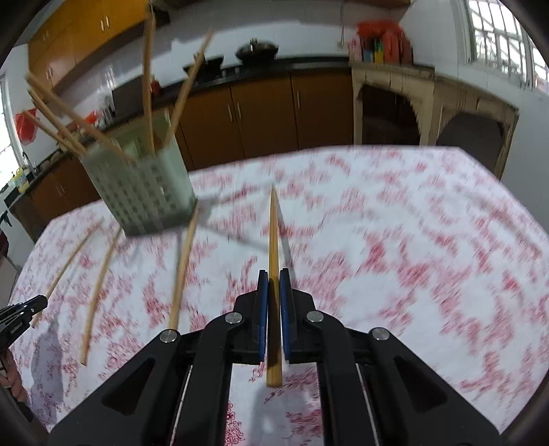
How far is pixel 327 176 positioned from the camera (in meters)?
0.317

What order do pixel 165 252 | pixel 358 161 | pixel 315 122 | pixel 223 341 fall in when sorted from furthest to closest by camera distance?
pixel 315 122
pixel 358 161
pixel 165 252
pixel 223 341

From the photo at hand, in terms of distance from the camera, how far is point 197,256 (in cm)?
22.8

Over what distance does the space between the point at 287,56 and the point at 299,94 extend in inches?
25.54

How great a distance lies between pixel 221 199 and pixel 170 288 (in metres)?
0.155

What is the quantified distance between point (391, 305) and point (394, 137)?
3.557 feet

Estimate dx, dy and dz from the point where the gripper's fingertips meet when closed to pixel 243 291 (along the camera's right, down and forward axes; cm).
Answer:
(-2.9, 2.7, 6.0)

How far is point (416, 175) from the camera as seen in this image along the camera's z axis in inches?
11.72

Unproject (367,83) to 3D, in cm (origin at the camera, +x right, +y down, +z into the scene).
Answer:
(51.7, -77.7, 90.5)

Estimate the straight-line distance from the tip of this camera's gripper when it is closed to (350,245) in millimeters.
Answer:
116

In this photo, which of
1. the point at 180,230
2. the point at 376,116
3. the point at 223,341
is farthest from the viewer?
the point at 376,116

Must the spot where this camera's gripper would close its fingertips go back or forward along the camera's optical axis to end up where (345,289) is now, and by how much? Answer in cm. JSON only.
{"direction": "forward", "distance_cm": 4.6}

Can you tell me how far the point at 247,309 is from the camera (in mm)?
82

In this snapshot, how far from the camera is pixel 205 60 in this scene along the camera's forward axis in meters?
1.053

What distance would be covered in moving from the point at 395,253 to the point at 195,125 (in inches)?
54.99

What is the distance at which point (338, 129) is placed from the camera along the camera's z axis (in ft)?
4.421

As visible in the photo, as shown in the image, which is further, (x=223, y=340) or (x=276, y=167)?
(x=276, y=167)

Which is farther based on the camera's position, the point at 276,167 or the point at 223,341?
the point at 276,167

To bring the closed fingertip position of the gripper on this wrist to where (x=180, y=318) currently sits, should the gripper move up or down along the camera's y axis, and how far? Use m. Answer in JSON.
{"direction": "down", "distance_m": 0.053}

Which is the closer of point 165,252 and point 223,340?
point 223,340

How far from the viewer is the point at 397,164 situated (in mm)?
329

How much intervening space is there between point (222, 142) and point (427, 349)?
4.814 feet

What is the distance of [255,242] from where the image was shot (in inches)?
9.21

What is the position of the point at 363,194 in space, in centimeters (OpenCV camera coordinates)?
(12.5, -4.0, 27.5)

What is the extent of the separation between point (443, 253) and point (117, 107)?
2356mm

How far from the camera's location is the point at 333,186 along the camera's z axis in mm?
297

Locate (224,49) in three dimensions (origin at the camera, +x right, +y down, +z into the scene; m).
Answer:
(-0.412, -1.445, 1.292)
